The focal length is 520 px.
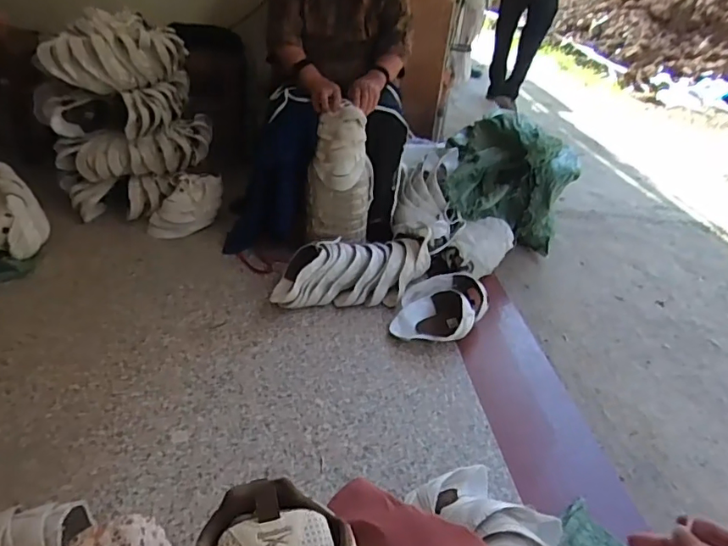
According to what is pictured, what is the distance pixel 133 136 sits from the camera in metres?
1.626

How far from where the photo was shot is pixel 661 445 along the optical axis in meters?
1.168

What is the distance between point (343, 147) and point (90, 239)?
0.845 m

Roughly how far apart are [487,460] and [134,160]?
1.386m

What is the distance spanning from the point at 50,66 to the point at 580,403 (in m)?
1.741

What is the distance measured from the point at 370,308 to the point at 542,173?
812 mm

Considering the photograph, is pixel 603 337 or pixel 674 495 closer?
pixel 674 495

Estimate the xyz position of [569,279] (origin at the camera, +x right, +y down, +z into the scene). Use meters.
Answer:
(0.688, 0.021, 1.765)

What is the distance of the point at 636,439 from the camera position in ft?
3.841

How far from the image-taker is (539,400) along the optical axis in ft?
4.139

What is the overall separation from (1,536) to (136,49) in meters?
1.437

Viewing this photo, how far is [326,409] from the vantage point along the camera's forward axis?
3.631 feet

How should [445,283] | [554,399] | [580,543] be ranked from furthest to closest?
[445,283]
[554,399]
[580,543]

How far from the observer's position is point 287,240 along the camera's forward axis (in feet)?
5.029

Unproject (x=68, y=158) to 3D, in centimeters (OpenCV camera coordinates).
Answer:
(-95.6, -36.9, 169.0)

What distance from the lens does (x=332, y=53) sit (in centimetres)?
171.3

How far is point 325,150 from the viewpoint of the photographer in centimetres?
141.3

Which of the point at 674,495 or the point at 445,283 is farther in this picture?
the point at 445,283

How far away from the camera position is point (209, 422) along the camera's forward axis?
3.455 feet

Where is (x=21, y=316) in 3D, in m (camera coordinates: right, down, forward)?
(-0.821, 0.104, 1.253)

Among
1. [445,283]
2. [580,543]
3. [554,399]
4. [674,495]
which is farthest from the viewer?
[445,283]

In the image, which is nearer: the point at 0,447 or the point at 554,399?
the point at 0,447

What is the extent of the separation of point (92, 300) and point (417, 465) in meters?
0.909
